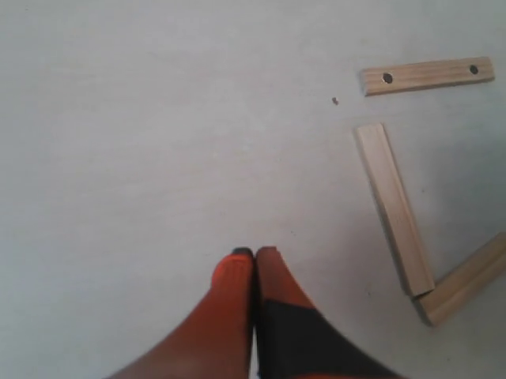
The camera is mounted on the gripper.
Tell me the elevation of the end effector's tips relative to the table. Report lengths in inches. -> 4.2 inches
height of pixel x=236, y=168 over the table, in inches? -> 0.0 inches
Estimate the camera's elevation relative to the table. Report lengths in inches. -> 8.9 inches
